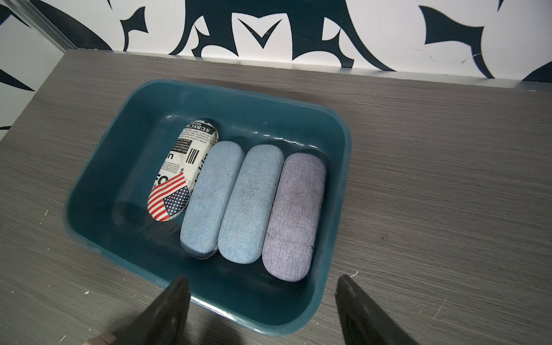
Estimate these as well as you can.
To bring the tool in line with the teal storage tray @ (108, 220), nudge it left.
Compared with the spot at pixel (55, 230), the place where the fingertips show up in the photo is lower.
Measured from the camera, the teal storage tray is 0.297 m away.
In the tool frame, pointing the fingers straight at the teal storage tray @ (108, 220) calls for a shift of 0.244 m to the left and 0.105 m down.
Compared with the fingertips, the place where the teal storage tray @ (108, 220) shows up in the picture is higher.
